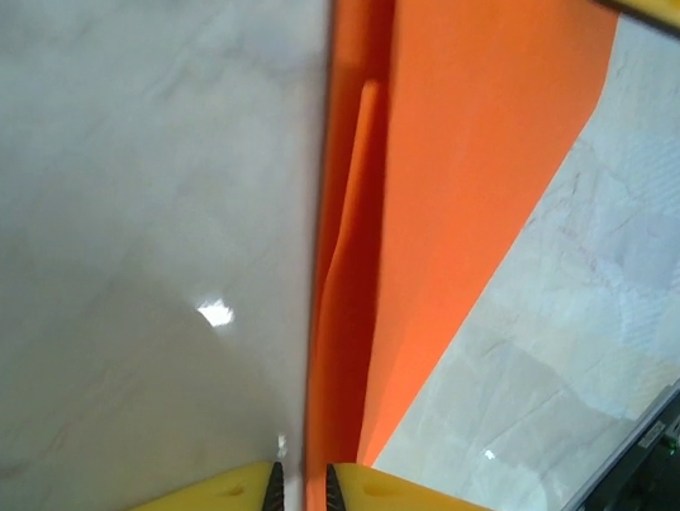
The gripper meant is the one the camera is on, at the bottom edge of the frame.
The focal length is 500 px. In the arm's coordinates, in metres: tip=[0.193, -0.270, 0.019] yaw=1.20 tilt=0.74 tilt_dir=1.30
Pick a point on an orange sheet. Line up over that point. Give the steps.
Orange sheet: at (493, 76)
Where the gripper would land: (288, 476)
Offset right in the image ≈ 0.053 m
Offset up in the image ≈ 0.071 m
Image right, in the arm's axes = (cos(yaw), sin(yaw)) = (cos(1.20), sin(1.20)) = (0.362, 0.932)
Image up, in the arm's axes = (-sin(yaw), cos(yaw)) = (-0.932, 0.362)
Move = offset right * image right + offset up * image up = 0.053 * (0.362, 0.932) + 0.071 * (-0.932, 0.362) = (-0.047, 0.075) m
Goal = tip + move = (0.193, -0.270) + (-0.047, 0.075) = (0.146, -0.195) m
Distance to move = sqrt((-0.047)^2 + 0.075^2) = 0.089 m
Already lined up (within 0.02 m)? 0.089 >= 0.02, so no
